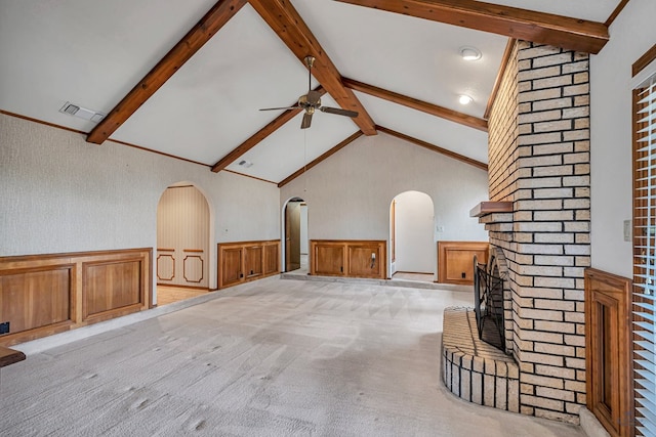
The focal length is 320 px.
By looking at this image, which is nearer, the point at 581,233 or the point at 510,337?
the point at 581,233

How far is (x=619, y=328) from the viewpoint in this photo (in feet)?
5.41

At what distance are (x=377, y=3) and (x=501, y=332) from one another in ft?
9.44

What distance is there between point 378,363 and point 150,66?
402 centimetres

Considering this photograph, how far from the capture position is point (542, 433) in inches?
78.8

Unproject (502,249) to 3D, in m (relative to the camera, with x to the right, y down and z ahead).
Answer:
(1.59, 0.28, 2.89)

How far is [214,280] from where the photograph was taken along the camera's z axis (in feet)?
20.5

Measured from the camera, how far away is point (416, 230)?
8.41m

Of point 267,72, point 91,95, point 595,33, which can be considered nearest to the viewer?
point 595,33

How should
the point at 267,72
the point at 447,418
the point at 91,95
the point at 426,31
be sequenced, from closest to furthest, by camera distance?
1. the point at 447,418
2. the point at 426,31
3. the point at 91,95
4. the point at 267,72

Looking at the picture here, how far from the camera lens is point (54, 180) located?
12.1 feet

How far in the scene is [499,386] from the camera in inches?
89.4

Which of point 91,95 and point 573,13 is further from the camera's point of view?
point 91,95

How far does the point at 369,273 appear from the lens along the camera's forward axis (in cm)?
745

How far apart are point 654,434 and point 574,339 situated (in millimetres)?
760

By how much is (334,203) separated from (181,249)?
3600 mm

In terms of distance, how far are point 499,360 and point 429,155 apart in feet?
17.3

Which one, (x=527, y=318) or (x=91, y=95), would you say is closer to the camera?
(x=527, y=318)

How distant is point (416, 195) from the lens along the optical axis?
330 inches

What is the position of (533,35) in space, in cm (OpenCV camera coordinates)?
(135, -120, 208)

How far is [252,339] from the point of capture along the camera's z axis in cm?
375

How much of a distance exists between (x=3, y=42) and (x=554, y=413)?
518 cm

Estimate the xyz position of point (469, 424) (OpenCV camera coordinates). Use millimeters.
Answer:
(949, 1377, 2119)
